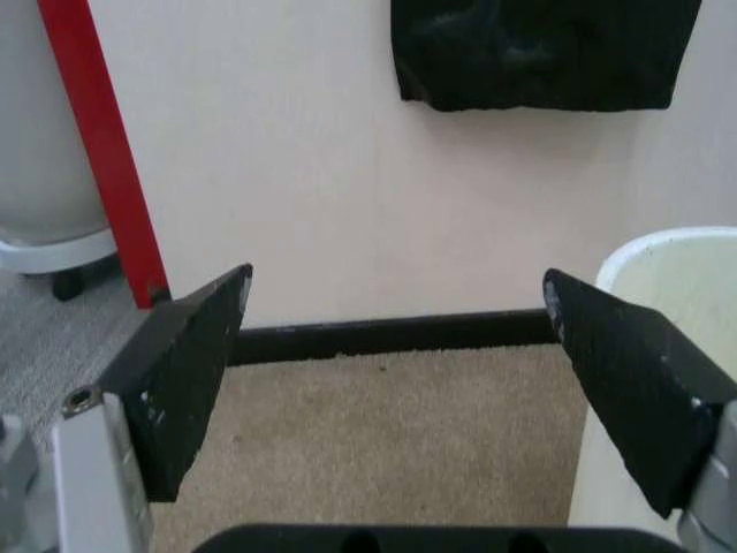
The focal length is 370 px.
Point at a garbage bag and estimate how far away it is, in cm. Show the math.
Pixel: (559, 54)
Edge pixels: (394, 55), (682, 55)
Size in the image = 682 − 394 = 288 px
Actual size ≈ 31.8 cm
Depth = focal length × actual size / size in the image = 370 × 31.8 / 288 = 40.9 cm
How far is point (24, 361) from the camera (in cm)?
68.9
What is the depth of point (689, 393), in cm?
7.4
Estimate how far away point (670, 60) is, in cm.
41.2
